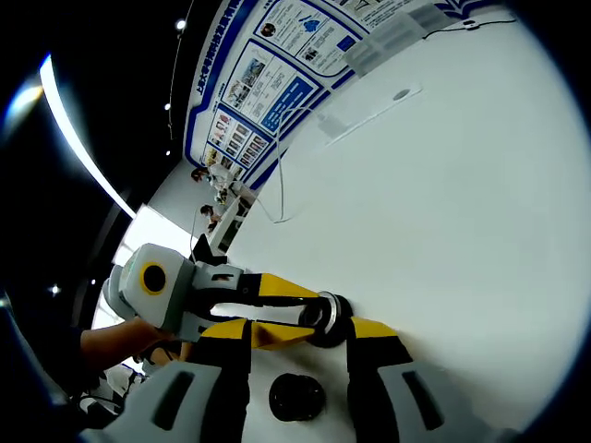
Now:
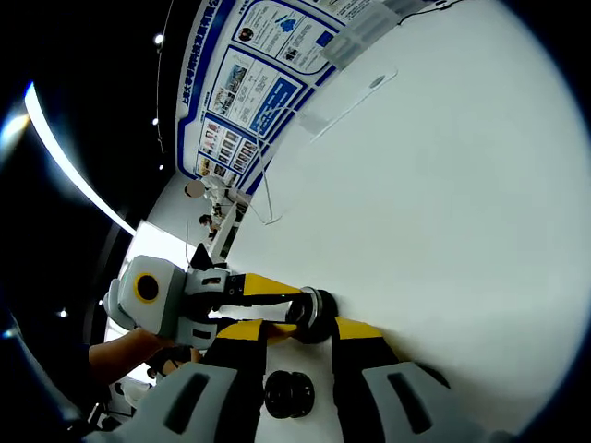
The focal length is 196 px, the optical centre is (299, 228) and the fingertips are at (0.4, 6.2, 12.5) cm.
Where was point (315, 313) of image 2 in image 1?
[333, 318]
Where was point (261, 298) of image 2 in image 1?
[277, 299]
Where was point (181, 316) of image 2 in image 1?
[186, 310]
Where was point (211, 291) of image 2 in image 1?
[222, 287]
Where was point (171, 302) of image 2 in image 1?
[177, 295]
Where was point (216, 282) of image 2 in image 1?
[227, 279]
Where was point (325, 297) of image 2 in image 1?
[342, 303]
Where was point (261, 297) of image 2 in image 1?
[278, 299]
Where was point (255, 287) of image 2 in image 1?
[272, 288]
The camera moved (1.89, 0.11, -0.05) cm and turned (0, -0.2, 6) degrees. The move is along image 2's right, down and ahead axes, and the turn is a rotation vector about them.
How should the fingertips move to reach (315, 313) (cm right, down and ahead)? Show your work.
In image 1: (333, 318)
Lens distortion: too large to triangulate
Estimated depth ≈ 12.1 cm
Right of the camera ≈ 1.1 cm
Down from the camera ≈ 5.6 cm
From the fingertips = (right, down, depth) - fingertips = (1.1, 5.6, 12.1) - (0.4, 6.2, 12.5) = (0.7, -0.6, -0.4) cm
Between the fingers? yes
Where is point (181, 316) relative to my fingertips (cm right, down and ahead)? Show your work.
In image 1: (186, 310)
Lens distortion: too large to triangulate
Estimated depth ≈ 14.9 cm
Right of the camera ≈ -11.3 cm
Down from the camera ≈ 8.3 cm
From the fingertips = (right, down, depth) - fingertips = (-11.3, 8.3, 14.9) - (0.4, 6.2, 12.5) = (-11.7, 2.1, 2.4) cm
Between the fingers? no
